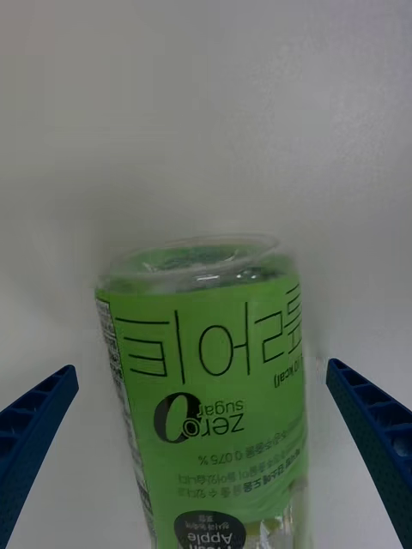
I want to know how far the spot at pixel column 153, row 161 is from the camera.
Options: 130 millimetres | 77 millimetres
130 millimetres
Can you tell if the spot at pixel column 69, row 45 is more than 200 millimetres away from the camera?
Options: Yes | No
No
Distance from camera to the spot at pixel column 256, row 332: does it exceed 100 millimetres?
Options: No | Yes
No
